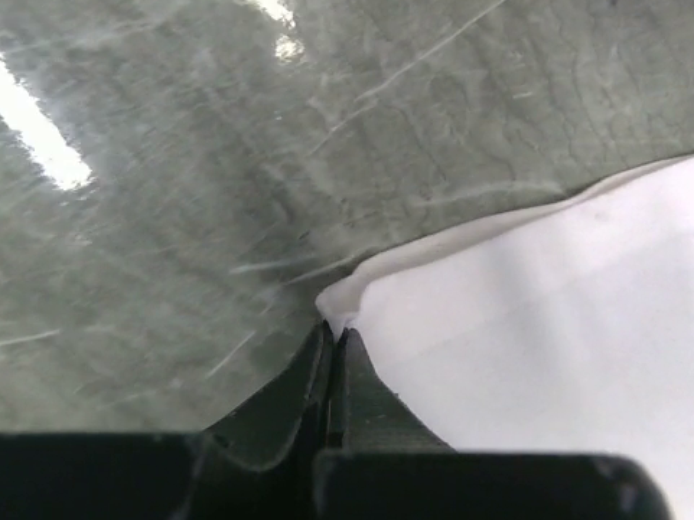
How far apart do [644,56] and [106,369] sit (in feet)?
0.592

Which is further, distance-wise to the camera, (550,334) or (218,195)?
(550,334)

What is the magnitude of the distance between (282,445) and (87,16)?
0.366 ft

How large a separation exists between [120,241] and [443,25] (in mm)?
102

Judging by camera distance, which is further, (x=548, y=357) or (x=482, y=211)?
(x=548, y=357)

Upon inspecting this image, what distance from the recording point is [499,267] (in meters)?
0.176

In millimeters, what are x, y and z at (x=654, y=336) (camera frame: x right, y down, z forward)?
(113, 28, 202)

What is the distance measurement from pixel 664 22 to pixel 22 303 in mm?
196

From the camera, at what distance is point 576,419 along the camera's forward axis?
20.8 cm

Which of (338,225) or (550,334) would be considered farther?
(550,334)

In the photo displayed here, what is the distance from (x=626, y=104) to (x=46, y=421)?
7.65 inches

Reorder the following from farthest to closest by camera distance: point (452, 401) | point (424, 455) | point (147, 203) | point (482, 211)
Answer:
point (452, 401)
point (482, 211)
point (147, 203)
point (424, 455)

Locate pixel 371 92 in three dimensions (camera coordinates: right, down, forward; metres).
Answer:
(0.007, -0.044, 0.151)

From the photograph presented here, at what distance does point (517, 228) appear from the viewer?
6.81 inches

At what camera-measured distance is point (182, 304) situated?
0.522 feet

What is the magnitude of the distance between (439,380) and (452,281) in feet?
0.118

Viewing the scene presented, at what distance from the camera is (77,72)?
0.135m

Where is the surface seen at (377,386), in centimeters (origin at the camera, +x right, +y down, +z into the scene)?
(0.6, 2.3, 10.2)

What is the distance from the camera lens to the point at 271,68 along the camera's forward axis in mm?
144

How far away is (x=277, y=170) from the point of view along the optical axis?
6.00 inches

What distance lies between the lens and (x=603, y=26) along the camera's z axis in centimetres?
15.8

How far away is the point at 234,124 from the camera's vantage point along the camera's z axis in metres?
0.146

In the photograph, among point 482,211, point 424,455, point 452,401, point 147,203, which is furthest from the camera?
point 452,401
